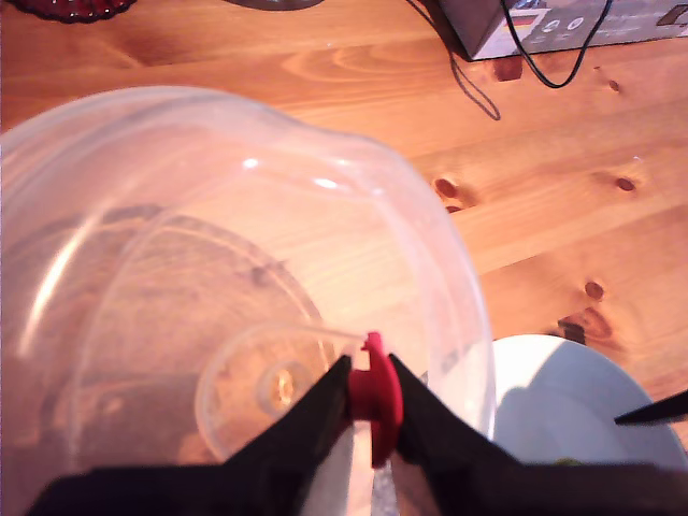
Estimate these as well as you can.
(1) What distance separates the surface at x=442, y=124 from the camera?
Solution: 14 inches.
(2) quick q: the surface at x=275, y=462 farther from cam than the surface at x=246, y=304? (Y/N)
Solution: N.
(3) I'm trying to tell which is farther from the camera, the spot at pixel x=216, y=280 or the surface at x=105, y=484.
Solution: The spot at pixel x=216, y=280.
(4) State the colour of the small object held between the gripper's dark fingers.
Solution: Red.
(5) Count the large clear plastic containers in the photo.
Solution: One.
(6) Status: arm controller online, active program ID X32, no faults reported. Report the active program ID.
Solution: X32.
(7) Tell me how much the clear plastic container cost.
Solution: I can't tell what the container cost from a photo.
